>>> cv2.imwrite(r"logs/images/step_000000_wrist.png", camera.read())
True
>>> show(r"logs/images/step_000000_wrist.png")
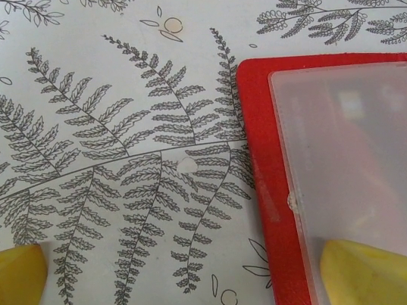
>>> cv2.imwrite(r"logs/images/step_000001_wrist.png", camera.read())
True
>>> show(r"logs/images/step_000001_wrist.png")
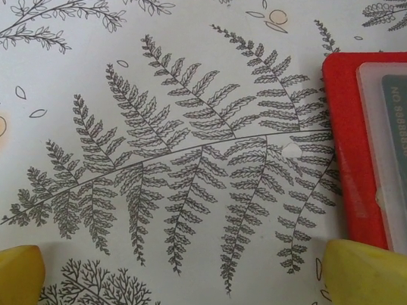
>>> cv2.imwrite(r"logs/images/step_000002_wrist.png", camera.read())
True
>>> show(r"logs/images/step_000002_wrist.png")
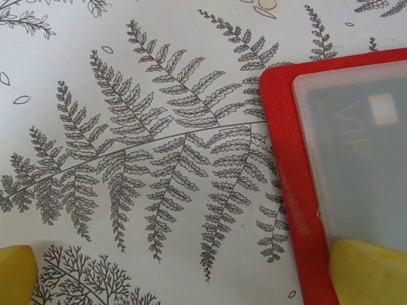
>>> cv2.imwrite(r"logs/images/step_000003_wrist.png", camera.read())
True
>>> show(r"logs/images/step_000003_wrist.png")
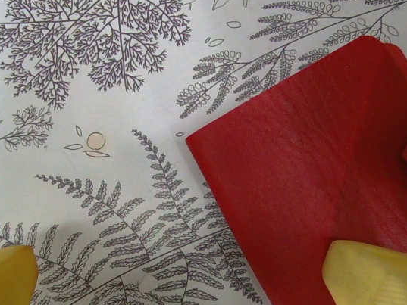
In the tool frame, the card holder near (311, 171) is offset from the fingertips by 4.2 cm right, 2.3 cm up and 1.5 cm forward.
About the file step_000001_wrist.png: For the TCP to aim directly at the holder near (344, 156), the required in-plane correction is 5.7 cm right and 2.5 cm up.
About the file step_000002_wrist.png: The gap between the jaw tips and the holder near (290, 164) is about 4.8 cm.
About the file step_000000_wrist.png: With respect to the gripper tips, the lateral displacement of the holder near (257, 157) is 2.7 cm right.
